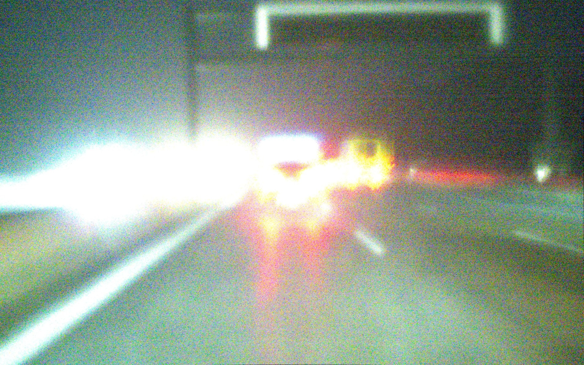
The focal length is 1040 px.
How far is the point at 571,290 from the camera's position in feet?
41.4

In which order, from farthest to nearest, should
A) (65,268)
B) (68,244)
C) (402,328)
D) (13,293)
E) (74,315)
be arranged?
(68,244)
(65,268)
(13,293)
(74,315)
(402,328)

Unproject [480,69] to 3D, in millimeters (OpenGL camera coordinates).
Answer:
(9949, 5664, -54435)

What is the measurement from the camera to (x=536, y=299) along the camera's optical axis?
1183cm

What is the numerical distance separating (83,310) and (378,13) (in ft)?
148

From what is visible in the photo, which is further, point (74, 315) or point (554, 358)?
point (74, 315)

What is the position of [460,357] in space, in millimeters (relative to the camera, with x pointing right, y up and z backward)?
(1359, -1408, -8284)

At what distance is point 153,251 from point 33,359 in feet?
30.3

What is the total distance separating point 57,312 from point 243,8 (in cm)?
4495

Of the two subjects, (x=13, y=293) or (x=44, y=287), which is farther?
(x=44, y=287)

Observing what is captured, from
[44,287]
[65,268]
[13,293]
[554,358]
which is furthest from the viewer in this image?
[65,268]

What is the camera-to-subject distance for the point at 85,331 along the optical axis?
9.49 meters

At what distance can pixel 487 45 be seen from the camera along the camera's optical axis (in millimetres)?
54288

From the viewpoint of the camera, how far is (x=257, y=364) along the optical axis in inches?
313

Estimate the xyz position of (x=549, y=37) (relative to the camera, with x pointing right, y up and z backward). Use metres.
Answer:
(13.50, 7.30, -54.17)

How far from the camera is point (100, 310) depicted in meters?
10.8

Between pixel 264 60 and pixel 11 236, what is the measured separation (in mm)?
42794

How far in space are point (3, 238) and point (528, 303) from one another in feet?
19.6

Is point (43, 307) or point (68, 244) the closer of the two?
point (43, 307)

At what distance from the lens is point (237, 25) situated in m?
54.2

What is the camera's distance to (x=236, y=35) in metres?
54.3

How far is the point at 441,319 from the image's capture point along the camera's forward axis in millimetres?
10116

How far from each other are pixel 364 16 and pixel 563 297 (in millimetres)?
43284
